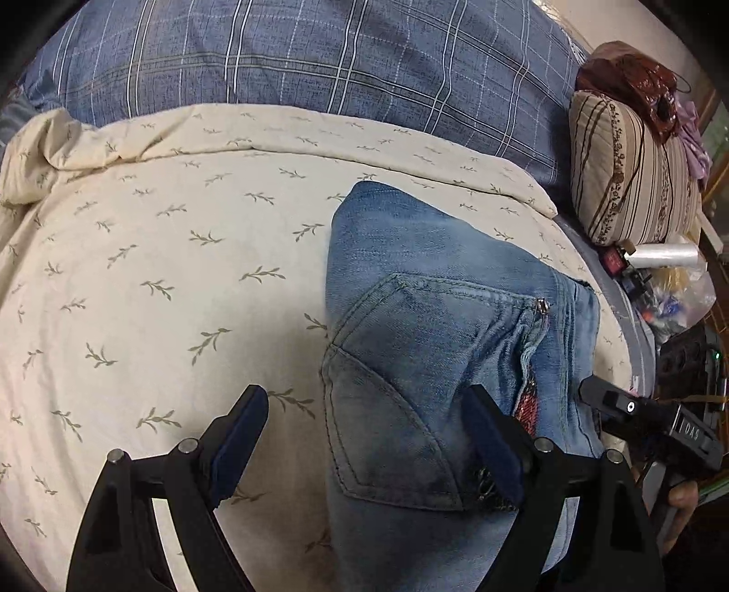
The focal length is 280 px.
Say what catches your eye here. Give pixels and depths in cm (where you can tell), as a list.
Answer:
- dark red bag (634,78)
- striped pillow (634,173)
- plastic roll (665,257)
- cream leaf-print sheet (151,255): 14.6 cm
- blue plaid quilt (319,59)

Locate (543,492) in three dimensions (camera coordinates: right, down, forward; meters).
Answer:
(0.045, 0.045, 0.048)

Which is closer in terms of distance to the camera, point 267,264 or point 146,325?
point 146,325

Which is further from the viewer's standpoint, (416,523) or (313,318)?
(313,318)

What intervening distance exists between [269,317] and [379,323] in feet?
0.218

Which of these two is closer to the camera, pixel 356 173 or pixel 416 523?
pixel 416 523

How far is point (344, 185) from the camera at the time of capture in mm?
235

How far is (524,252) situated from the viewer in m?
0.157

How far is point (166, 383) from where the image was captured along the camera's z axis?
115mm

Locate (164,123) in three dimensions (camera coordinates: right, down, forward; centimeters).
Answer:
(-24.1, -23.1, 21.4)

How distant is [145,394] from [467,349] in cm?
16.1

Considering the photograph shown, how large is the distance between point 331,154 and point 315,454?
271 mm

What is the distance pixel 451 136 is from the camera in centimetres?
37.9

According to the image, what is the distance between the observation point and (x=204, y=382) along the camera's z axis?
123 mm

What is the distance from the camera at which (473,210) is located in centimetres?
27.7

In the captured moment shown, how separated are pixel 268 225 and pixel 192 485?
0.172 meters

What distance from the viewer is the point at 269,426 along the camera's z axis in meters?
0.124

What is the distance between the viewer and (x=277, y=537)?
98mm
